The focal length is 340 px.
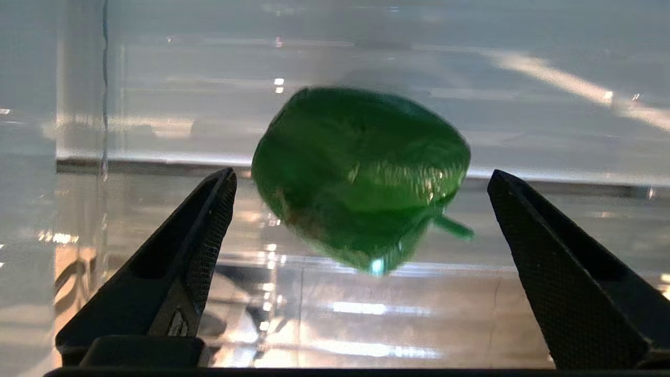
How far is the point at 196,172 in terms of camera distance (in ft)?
0.76

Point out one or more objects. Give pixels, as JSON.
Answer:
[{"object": "pepper", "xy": [361, 175]}]
